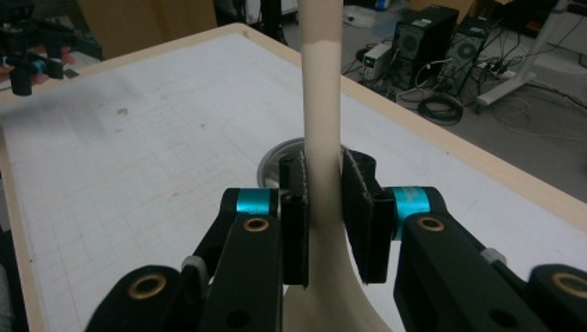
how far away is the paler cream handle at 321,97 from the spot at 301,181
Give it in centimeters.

roughly 2.8 cm

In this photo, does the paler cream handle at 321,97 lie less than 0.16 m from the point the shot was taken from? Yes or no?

yes

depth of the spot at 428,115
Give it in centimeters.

It's about 159.3 cm away.

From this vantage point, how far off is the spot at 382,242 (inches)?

The spot at 382,242 sits about 3.1 in away.

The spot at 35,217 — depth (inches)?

Close to 14.5 in.

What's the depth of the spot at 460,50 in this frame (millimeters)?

The spot at 460,50 sits about 1572 mm away.

